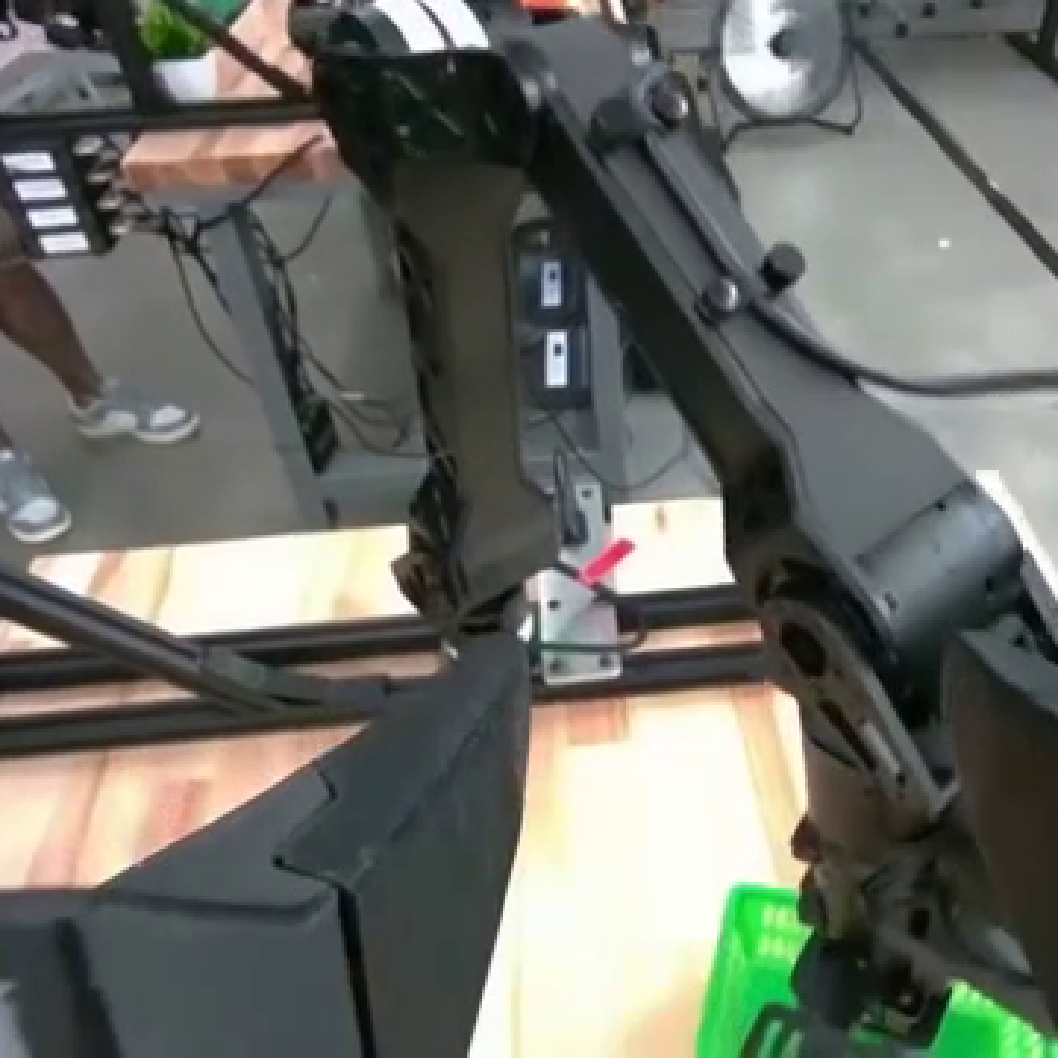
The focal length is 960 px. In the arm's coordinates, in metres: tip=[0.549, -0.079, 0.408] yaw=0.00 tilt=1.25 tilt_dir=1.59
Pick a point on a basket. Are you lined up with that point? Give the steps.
Basket: at (765, 930)
Where the gripper would land, going straight down: below the picture
Offset right in the picture ≈ 0.016 m
Offset up in the picture ≈ 0.165 m
Picture right, in the arm's axes = (cos(yaw), sin(yaw)) = (cos(0.00), sin(0.00)) = (1.000, 0.000)
Picture up, in the arm's axes = (-sin(yaw), cos(yaw)) = (0.000, 1.000)
Move = offset right × picture right + offset up × picture up = 0.016 × (1.000, 0.000) + 0.165 × (0.000, 1.000) = (0.016, 0.165) m
Goal = tip + move = (0.549, -0.079) + (0.016, 0.165) = (0.565, 0.086) m
Length of the move = √(0.016² + 0.165²) = 0.166 m
Lined up (within 0.02 m)? 0.166 ≥ 0.02, so no
